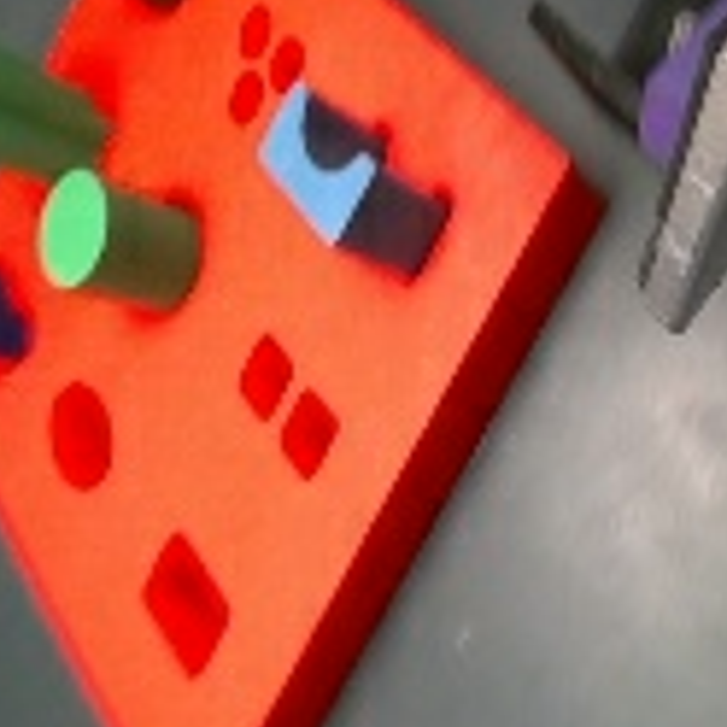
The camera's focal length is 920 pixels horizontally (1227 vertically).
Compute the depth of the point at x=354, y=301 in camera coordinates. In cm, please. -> 32.7 cm.
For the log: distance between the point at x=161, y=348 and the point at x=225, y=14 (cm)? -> 10.4 cm.
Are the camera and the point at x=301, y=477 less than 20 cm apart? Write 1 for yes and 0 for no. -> 0
